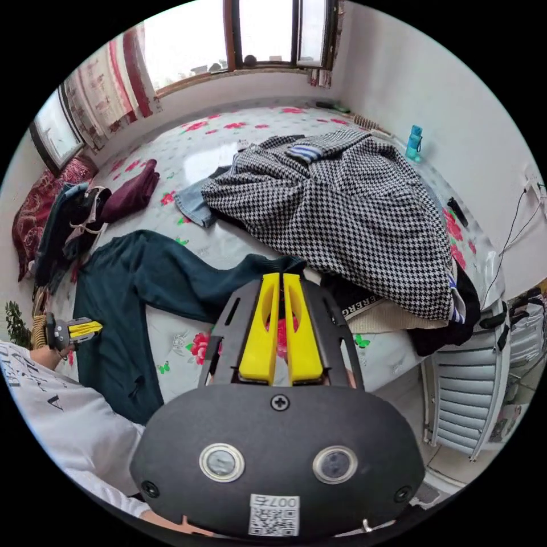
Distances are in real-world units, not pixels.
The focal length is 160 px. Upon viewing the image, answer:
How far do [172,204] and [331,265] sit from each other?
572 millimetres

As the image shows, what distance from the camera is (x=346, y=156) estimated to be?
30.8cm

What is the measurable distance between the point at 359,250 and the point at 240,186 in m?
0.330

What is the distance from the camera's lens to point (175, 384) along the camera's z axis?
291mm

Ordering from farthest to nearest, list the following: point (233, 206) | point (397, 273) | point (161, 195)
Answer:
point (161, 195) > point (233, 206) > point (397, 273)

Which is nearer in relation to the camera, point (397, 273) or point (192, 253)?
point (397, 273)

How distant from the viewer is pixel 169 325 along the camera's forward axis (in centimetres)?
34.3

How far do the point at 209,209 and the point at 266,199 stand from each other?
0.215 m

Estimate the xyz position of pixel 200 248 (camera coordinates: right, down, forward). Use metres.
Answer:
(-0.206, -0.087, 0.413)

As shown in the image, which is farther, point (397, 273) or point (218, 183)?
point (218, 183)

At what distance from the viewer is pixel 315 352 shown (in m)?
0.066

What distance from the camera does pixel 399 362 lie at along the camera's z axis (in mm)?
303

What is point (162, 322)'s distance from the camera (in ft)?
1.133

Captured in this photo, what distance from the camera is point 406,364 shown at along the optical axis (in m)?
0.301

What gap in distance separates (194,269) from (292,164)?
378 millimetres

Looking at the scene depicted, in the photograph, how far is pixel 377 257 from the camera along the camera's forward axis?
0.292m

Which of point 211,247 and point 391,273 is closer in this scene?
point 391,273

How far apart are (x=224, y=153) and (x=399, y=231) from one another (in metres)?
0.753

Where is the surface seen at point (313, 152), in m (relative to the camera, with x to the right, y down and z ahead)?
(0.098, -0.322, 0.328)

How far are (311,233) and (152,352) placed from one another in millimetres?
492

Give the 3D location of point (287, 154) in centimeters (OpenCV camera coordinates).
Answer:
(3.5, -34.7, 36.4)

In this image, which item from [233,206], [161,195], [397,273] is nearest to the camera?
[397,273]

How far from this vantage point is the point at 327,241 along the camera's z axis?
330 mm
